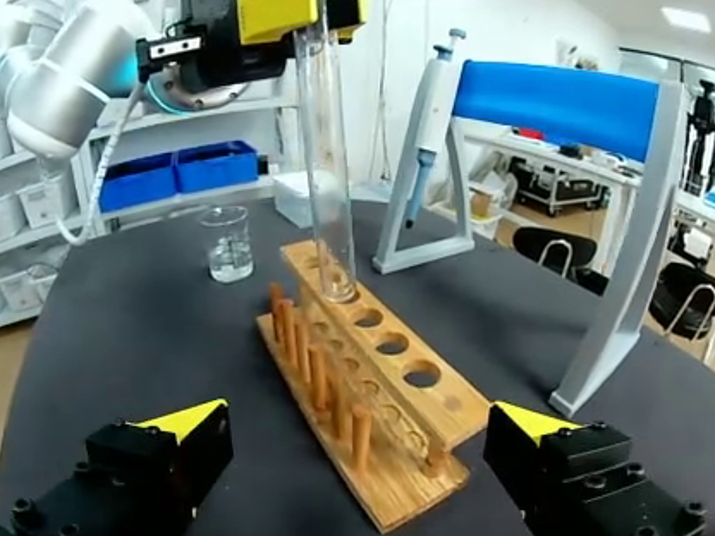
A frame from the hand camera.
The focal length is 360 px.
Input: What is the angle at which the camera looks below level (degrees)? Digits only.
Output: 28
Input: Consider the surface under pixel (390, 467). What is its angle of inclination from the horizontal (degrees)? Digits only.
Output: 1
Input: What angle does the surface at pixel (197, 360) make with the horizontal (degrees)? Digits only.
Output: 0
